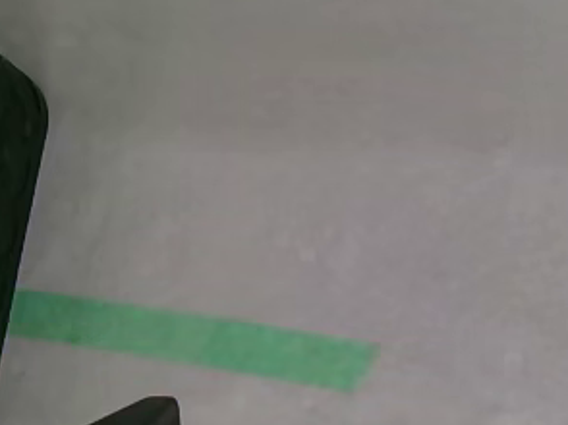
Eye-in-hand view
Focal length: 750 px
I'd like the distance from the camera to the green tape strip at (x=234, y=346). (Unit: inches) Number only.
11.2
